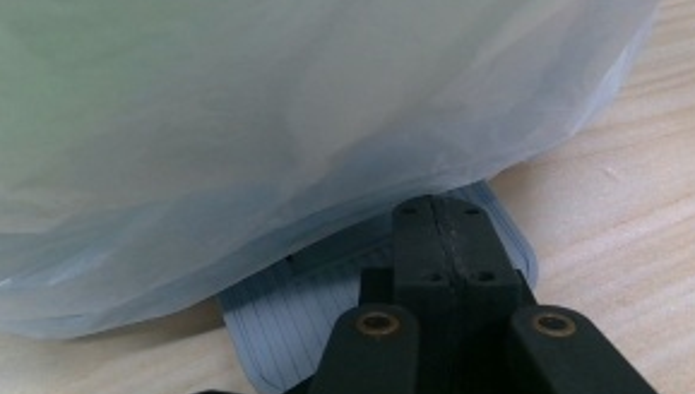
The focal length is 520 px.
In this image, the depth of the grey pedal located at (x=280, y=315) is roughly 102mm.
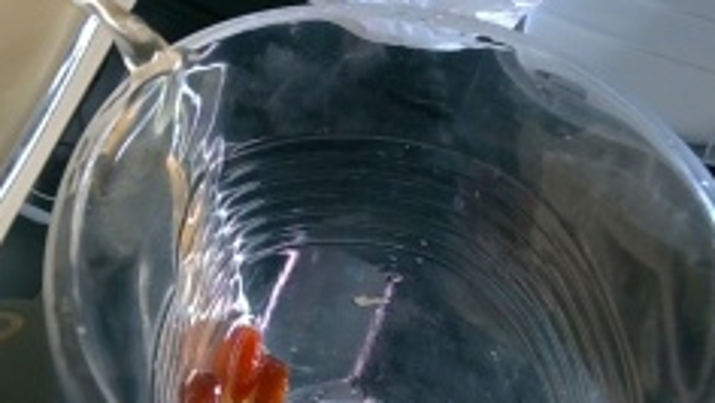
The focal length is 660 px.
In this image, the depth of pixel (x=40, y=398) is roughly 61mm.
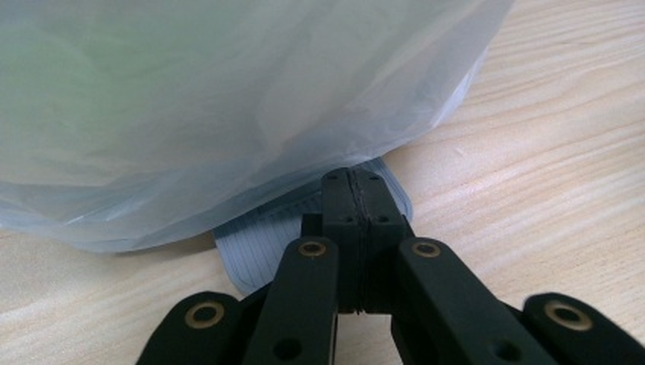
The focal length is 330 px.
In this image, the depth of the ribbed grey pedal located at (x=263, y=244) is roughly 102mm.
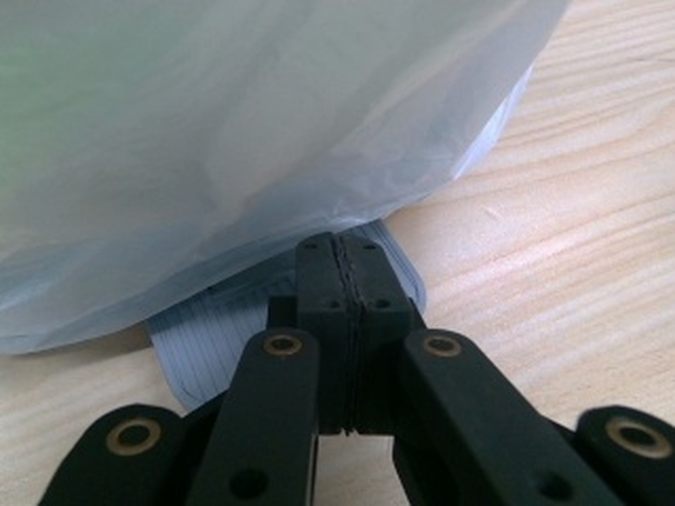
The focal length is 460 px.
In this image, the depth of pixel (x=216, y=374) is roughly 96mm.
